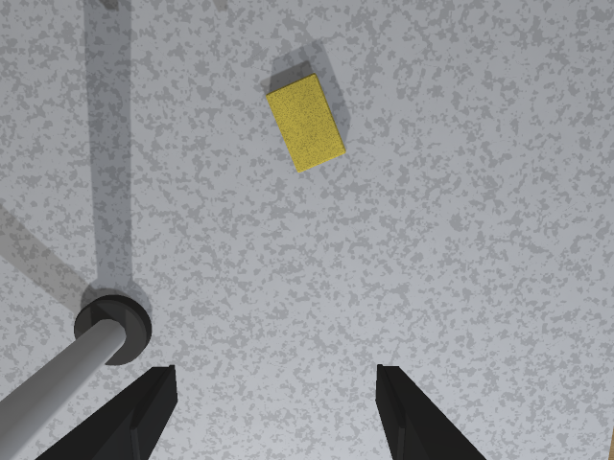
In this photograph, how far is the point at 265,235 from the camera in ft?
1.425

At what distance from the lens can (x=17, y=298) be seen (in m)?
0.448

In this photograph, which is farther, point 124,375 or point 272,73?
point 124,375

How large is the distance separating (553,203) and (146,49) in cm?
50.9

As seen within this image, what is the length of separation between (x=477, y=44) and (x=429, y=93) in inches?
2.83

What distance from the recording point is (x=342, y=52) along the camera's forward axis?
393 mm

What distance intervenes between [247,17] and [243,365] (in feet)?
1.387

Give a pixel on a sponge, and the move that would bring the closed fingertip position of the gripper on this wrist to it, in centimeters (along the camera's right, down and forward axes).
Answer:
(306,123), offset (1.1, -17.6, 24.6)

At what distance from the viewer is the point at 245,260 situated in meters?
0.440

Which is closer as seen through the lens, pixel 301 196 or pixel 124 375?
pixel 301 196

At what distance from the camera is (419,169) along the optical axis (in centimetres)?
42.0

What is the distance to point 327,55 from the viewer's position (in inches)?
15.48

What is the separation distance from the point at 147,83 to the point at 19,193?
0.205 metres

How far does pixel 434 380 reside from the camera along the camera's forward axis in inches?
18.80

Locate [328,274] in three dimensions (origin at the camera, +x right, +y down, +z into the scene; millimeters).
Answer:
(27, 56, 445)

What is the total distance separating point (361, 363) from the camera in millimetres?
471

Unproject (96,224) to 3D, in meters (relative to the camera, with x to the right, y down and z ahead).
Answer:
(-0.257, -0.006, 0.429)

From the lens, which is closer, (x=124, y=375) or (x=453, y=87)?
(x=453, y=87)
